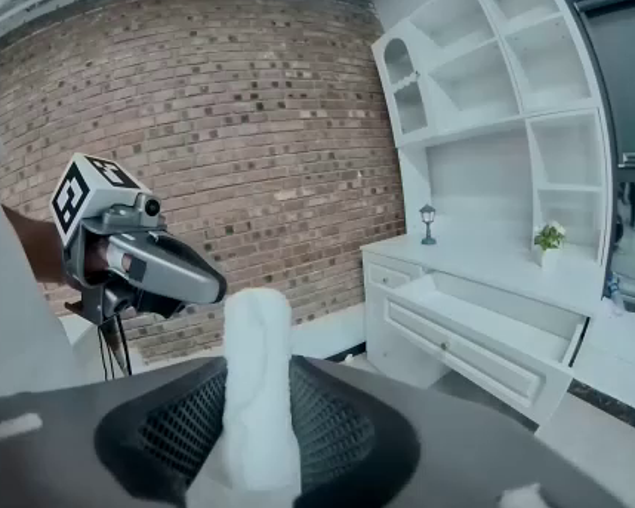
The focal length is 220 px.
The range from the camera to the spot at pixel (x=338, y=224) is 131.0 cm.
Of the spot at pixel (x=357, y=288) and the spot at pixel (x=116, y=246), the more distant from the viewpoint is the spot at pixel (x=357, y=288).
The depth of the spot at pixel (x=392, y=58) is 108.9 cm.
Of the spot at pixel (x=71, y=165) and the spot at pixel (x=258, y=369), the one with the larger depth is the spot at pixel (x=71, y=165).
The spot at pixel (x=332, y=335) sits 137.6 cm from the camera.
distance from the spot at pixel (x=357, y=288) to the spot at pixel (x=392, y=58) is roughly 142.9 cm
